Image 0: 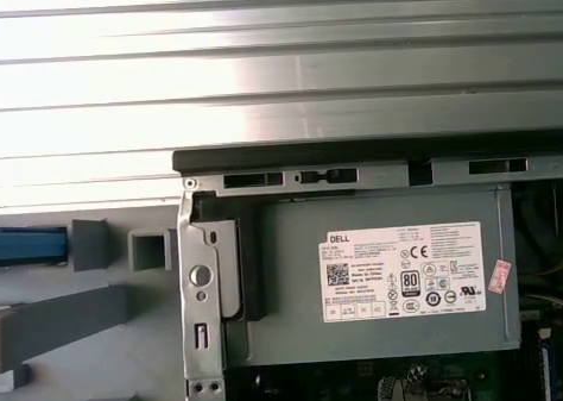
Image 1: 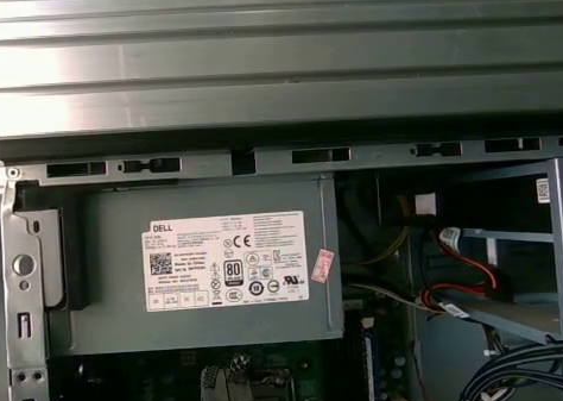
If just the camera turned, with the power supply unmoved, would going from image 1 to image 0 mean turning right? No
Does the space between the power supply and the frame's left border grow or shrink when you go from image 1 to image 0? Grow
